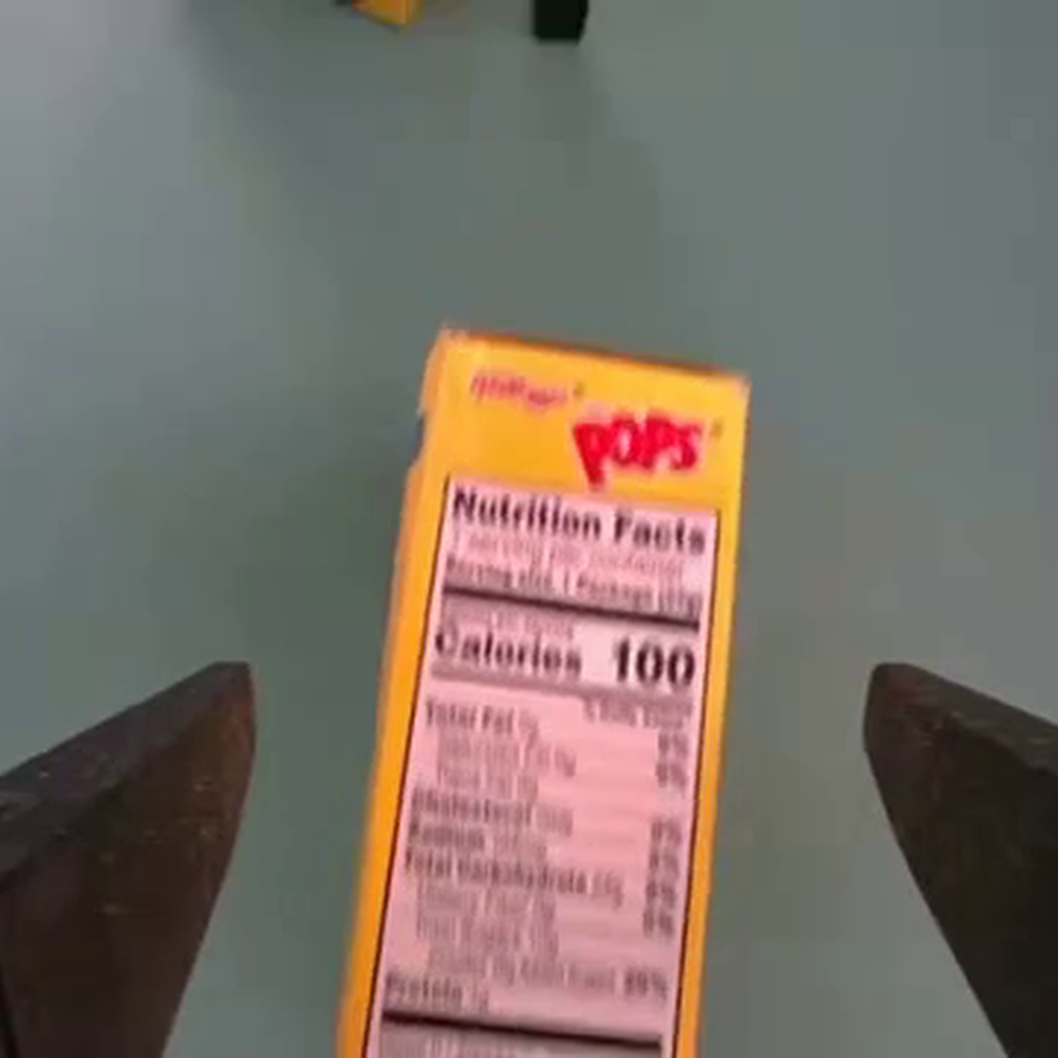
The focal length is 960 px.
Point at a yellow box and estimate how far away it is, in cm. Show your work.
Position in the image: (559, 636)
Edge pixels: (384, 692), (723, 722)
Span in the image = √((723 - 384)² + (722 - 692)²) = 340 px
Actual span ≈ 4.3 cm
Distance = focal length × actual span / span in the image = 960 × 4.3 / 340 = 12.1 cm
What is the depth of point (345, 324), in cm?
20.6
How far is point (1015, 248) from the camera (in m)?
0.215
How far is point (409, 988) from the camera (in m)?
0.113
